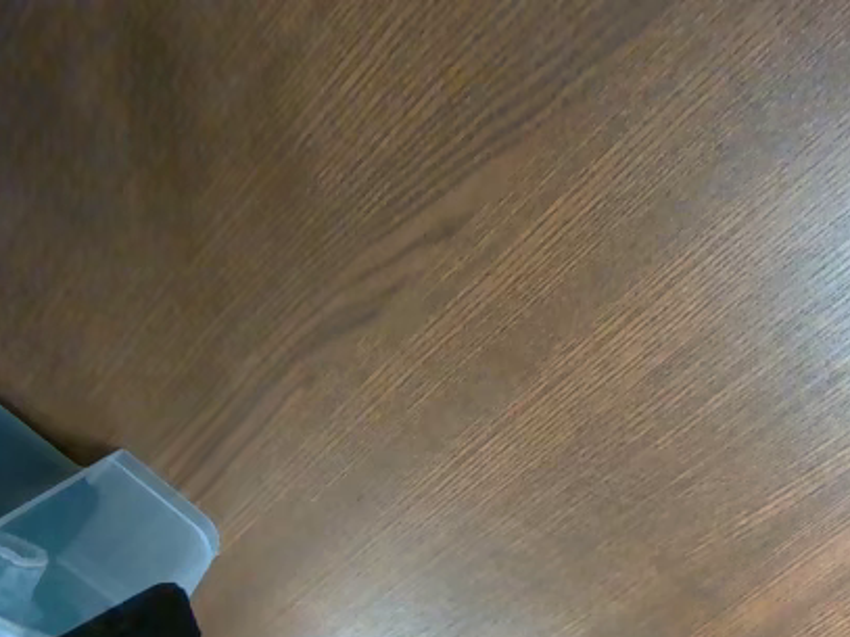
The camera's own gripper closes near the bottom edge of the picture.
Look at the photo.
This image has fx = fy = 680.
| the container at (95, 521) distance along gripper axis (inches) | 7.3 |
| the container horizontal offset from tool tip (inches; count right as positive) | -7.9 |
